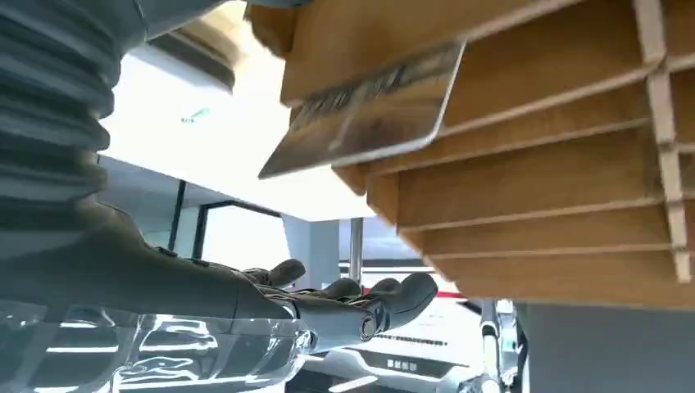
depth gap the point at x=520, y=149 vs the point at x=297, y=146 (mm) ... 42
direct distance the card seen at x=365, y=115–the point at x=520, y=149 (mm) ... 83
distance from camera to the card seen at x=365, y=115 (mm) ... 88
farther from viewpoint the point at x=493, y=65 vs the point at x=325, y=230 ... point at x=325, y=230
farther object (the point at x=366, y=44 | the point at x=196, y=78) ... point at x=196, y=78
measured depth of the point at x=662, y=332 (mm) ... 216
